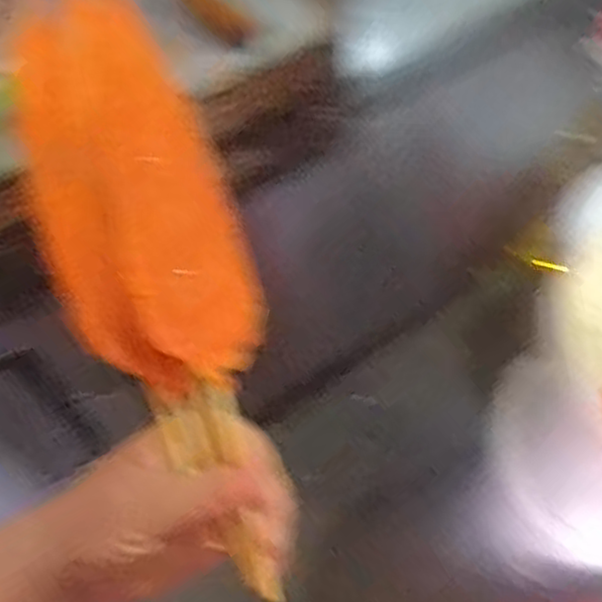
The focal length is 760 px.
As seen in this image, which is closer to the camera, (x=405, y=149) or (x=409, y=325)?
(x=405, y=149)

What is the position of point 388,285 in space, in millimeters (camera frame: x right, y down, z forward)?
(147, -26, 1262)

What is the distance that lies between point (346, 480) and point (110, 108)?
3.662 ft

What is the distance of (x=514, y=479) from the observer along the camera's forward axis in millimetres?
1274

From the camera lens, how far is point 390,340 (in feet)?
4.559

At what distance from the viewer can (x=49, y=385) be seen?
829 mm

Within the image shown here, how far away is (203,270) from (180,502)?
0.326 ft

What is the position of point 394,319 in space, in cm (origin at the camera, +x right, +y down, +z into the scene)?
(16.7, 3.3, 134.1)

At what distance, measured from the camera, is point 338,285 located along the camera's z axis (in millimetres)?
1182

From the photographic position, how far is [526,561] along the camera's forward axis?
1.206 m

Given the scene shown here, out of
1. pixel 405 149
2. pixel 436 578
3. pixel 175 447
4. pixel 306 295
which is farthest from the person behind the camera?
pixel 436 578

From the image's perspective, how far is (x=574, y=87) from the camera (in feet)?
3.775

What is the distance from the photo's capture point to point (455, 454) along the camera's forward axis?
1.337 m

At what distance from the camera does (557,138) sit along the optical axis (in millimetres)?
1282

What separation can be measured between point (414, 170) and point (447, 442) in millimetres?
543

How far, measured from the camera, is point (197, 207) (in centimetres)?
33.2

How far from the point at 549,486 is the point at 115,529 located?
1.059m

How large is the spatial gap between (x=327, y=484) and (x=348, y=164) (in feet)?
2.257

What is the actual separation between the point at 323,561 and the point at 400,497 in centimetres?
17.6

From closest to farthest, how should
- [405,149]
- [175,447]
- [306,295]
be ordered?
[175,447] < [405,149] < [306,295]

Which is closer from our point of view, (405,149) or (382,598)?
(405,149)

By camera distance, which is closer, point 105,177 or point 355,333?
point 105,177

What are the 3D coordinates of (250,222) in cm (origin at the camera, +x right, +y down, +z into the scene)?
(-5.8, -9.0, 87.0)
